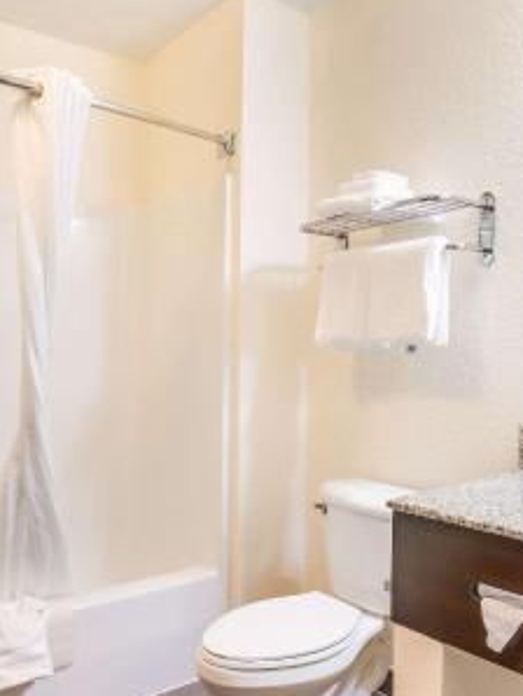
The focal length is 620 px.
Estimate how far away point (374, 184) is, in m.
1.75
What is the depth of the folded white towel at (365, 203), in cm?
175.1
